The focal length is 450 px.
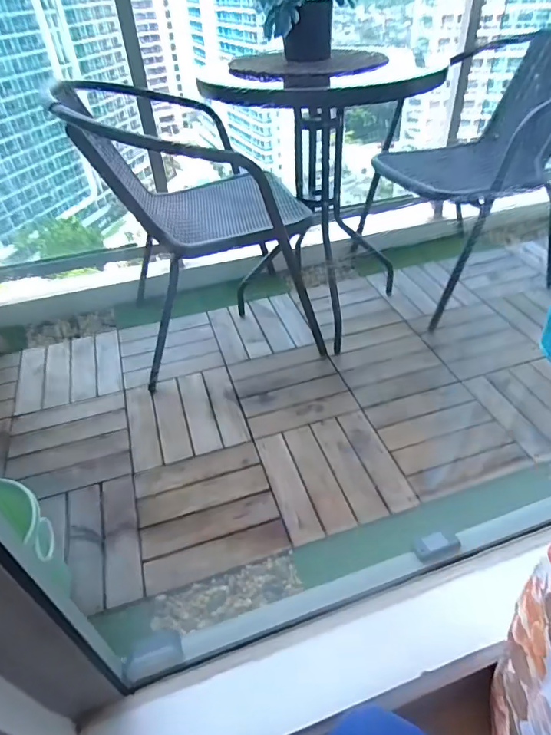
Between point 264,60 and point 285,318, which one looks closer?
point 264,60

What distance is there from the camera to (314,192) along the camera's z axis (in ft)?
4.008

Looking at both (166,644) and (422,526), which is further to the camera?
(422,526)

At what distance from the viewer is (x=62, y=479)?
1.024 metres

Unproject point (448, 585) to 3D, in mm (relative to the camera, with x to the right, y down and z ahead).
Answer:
(267, 337, 702)

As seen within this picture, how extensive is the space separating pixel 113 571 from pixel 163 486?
19.8 cm

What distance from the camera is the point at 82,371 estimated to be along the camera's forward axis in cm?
128.0

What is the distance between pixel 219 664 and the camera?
65.9cm

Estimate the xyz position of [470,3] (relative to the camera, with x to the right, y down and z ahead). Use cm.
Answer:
(55.2, -102.9, 128.5)

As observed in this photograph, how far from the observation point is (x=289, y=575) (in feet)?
2.848

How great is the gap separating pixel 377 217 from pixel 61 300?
4.008 feet

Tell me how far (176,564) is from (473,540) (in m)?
0.552

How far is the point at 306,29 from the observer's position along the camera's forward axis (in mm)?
1021

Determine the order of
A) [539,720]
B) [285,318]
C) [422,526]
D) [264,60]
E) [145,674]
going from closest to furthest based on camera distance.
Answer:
[539,720], [145,674], [422,526], [264,60], [285,318]

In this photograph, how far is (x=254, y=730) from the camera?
621 mm

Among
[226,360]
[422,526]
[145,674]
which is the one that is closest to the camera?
[145,674]

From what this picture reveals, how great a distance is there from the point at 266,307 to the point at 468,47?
974 millimetres

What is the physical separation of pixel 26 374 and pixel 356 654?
108.9 cm

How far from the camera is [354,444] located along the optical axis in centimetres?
108.0

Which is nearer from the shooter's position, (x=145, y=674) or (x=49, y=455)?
(x=145, y=674)

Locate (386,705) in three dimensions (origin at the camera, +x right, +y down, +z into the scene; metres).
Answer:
(0.150, 0.458, 0.616)

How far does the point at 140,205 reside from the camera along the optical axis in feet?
3.286

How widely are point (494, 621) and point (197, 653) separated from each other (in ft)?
1.412
